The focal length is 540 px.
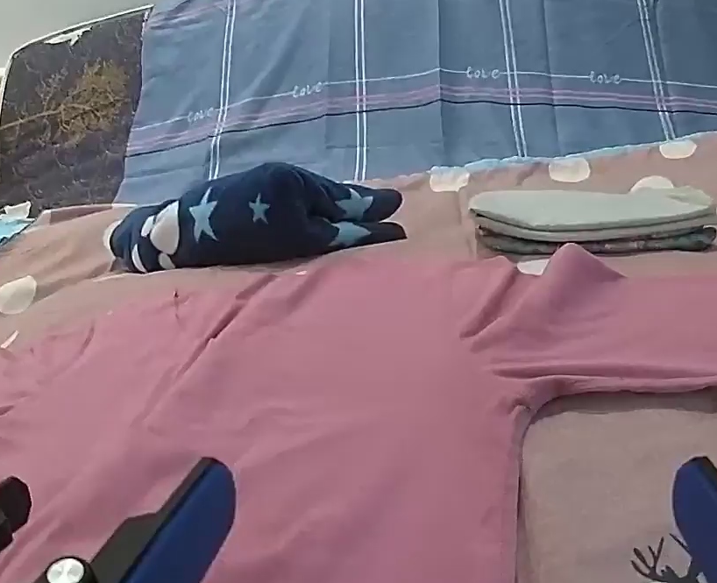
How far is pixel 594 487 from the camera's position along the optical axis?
226mm

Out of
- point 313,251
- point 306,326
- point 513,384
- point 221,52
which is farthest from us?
point 221,52

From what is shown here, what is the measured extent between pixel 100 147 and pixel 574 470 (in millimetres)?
1237

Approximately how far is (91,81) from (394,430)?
1272mm

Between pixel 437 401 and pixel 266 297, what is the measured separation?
0.651ft

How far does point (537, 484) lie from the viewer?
237 millimetres

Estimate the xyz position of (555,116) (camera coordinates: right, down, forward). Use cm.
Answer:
(36.7, -34.1, 94.7)

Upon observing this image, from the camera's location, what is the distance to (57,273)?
707mm

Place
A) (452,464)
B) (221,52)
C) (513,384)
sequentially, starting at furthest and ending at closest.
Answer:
(221,52), (513,384), (452,464)

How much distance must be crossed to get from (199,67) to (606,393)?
1.14 meters

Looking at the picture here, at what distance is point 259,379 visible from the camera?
35.7cm

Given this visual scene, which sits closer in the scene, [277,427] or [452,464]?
[452,464]

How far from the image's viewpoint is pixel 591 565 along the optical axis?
192 millimetres

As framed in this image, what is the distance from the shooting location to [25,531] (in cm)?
25.6

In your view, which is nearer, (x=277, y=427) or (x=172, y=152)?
(x=277, y=427)

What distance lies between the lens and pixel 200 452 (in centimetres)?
30.0

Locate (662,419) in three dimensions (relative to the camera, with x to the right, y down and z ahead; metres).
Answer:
(0.159, 0.068, 0.247)

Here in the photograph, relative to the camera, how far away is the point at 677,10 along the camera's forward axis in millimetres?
911

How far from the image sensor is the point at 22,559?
238mm

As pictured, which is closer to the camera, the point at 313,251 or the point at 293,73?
the point at 313,251

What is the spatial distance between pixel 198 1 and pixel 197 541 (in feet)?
4.38

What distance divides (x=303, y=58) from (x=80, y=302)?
73.4 centimetres

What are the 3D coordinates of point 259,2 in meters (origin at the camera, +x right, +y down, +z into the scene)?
(-0.249, -0.655, 1.097)
